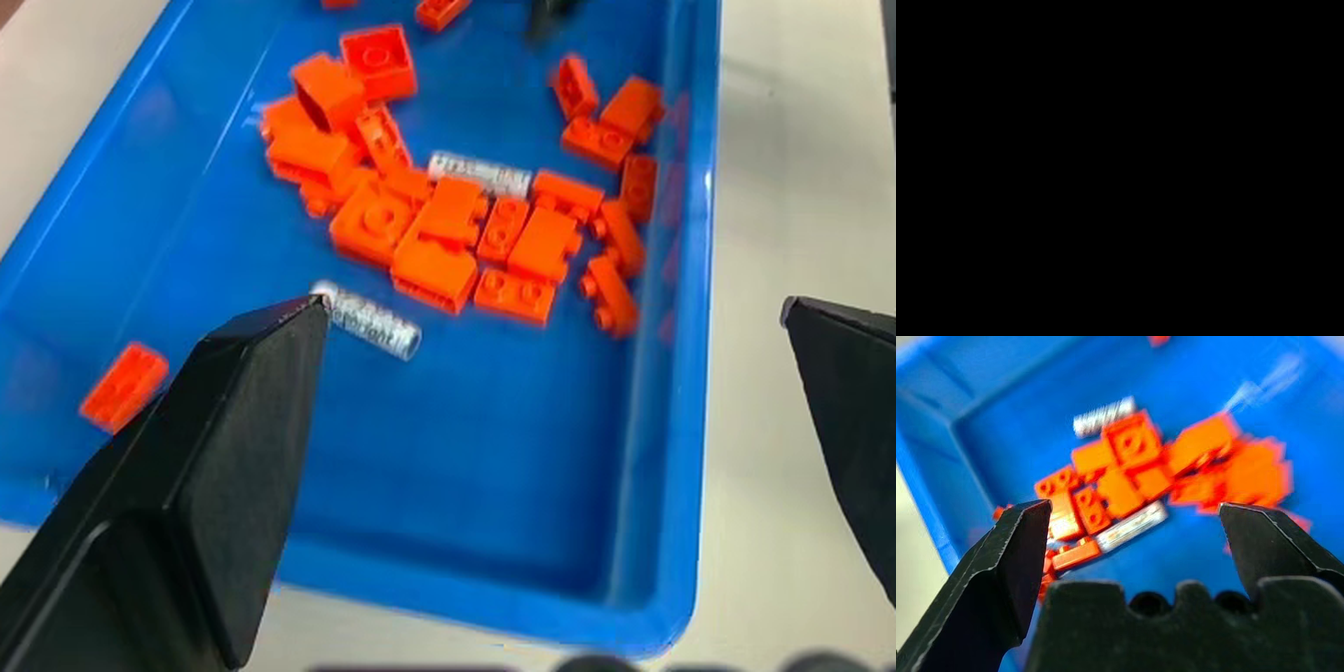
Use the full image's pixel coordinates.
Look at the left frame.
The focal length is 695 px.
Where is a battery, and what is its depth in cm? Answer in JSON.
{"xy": [481, 172], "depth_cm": 29.2}
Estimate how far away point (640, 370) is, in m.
0.242
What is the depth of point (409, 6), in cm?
35.5
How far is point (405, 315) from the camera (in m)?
0.270
